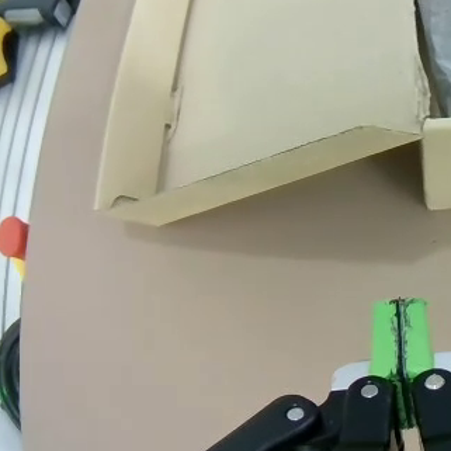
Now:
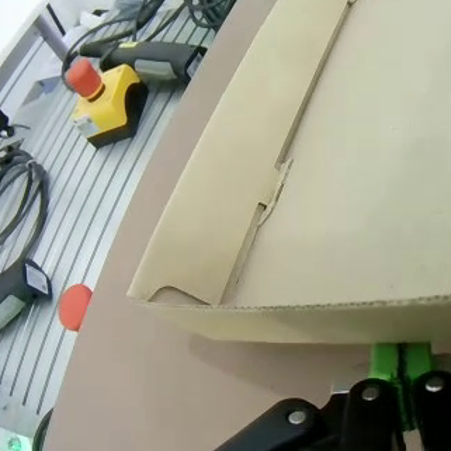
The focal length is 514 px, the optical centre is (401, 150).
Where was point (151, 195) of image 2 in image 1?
[60, 129]
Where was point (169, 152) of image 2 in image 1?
[67, 91]
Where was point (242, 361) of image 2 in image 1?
[160, 235]
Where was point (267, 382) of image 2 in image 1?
[181, 245]
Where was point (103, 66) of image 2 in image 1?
out of view
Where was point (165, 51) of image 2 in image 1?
out of view
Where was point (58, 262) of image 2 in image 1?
out of view
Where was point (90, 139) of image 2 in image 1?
out of view
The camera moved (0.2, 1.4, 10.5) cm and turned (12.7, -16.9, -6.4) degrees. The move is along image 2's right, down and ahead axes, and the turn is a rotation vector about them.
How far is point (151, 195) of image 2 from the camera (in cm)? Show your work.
In image 1: (60, 129)
Lens distortion: too large to triangulate
Depth by eye ≈ 30.9 cm
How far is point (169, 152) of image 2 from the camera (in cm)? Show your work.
In image 1: (67, 91)
Lens distortion: too large to triangulate
Depth by eye ≈ 33.0 cm
